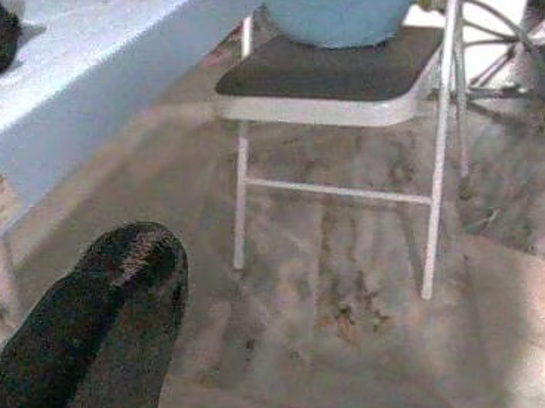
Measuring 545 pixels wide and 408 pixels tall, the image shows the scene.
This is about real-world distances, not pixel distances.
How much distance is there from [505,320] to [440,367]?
0.153 m

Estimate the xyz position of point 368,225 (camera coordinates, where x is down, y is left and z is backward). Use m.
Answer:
(0.047, -0.206, -1.274)

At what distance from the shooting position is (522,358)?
93.1 centimetres

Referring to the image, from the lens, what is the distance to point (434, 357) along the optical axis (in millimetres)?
971

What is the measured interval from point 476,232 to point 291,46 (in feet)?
1.702

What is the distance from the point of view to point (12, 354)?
6.8 centimetres

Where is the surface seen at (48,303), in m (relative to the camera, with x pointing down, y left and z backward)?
(0.012, 0.027, -0.075)

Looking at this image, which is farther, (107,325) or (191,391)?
(191,391)

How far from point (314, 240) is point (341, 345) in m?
0.296

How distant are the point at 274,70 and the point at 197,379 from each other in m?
0.545

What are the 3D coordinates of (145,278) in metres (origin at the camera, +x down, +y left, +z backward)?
(0.010, 0.017, -0.082)

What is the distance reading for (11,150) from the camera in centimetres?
30.9

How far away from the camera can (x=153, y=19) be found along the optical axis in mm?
407

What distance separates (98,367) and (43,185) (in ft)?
0.907

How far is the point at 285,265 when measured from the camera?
123.0cm

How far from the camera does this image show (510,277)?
3.529 feet

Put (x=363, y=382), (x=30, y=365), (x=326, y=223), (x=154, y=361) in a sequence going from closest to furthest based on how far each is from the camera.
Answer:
(x=30, y=365) → (x=154, y=361) → (x=363, y=382) → (x=326, y=223)

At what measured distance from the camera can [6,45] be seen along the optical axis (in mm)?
384

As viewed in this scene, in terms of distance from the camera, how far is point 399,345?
100.6cm

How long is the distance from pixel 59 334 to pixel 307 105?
87.8 cm

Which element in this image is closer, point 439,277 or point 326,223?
point 439,277

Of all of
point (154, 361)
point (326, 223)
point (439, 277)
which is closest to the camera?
point (154, 361)
